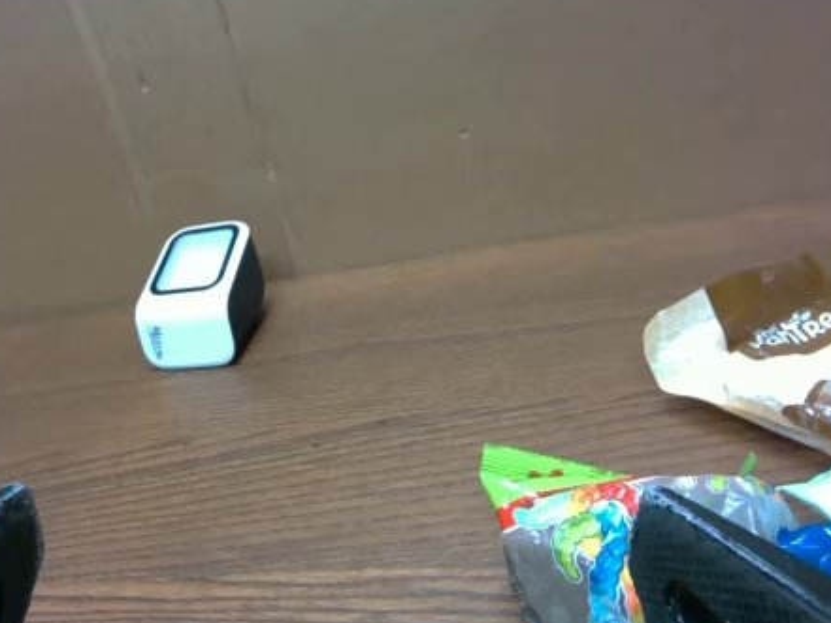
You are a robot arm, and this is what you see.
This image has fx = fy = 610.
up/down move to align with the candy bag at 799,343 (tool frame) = 8.5 cm down
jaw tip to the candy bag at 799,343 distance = 33.5 cm
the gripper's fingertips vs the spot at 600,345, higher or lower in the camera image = lower
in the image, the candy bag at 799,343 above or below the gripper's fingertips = above
